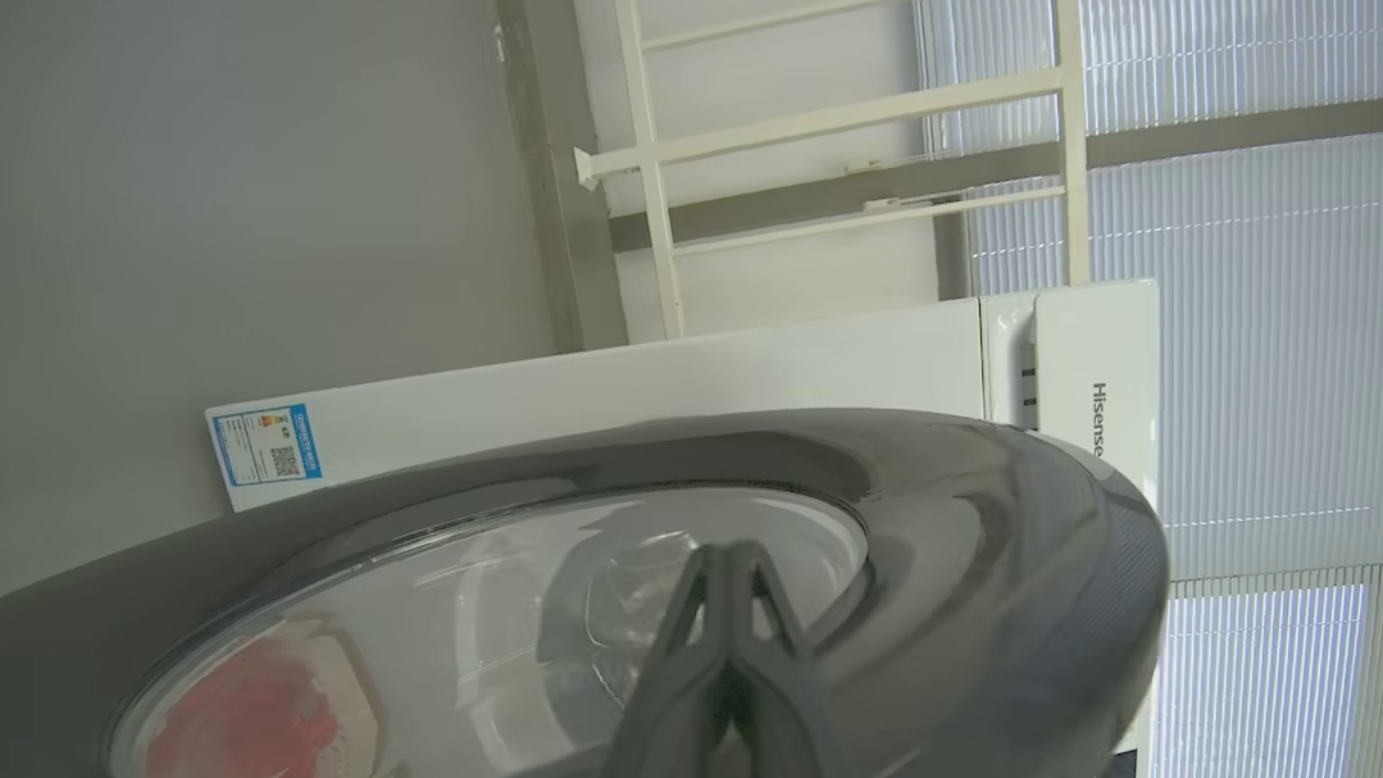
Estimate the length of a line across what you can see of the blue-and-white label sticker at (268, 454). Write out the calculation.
Actual span ~ 6.3 cm
Edge pixels: (261, 410), (272, 480)
Apparent span = sqrt((272 - 261)**2 + (480 - 410)**2) = 71 px
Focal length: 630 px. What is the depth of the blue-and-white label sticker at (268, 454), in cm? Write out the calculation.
Depth = focal length * actual span / apparent span = 630 * 6.3 / 71 = 55.9 cm
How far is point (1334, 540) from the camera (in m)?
1.03
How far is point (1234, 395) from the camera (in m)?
1.01
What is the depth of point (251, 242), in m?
0.63
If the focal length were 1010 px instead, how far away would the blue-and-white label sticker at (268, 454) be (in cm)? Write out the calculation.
Depth = focal length * actual span / apparent span = 1010 * 6.3 / 71 = 89.6 cm
